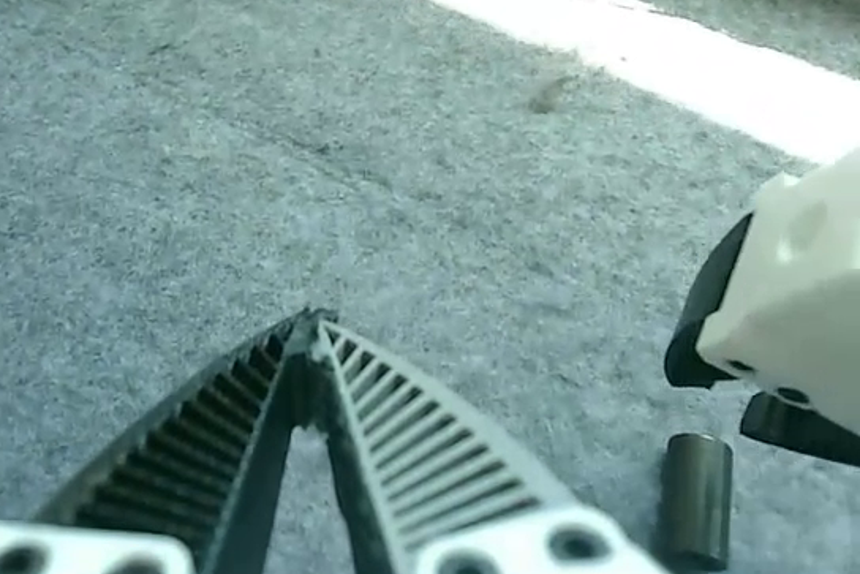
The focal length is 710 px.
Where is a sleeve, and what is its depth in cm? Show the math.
Location: (696, 500)
Edges: (692, 567), (700, 435)
Size in pixels = sqrt((700 - 692)**2 + (567 - 435)**2) = 132 px
True size ~ 3.6 cm
Distance = focal length * true size / size in pixels = 710 * 3.6 / 132 = 19.4 cm
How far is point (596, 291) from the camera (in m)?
0.25
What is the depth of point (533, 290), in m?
0.25
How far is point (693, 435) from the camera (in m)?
0.21
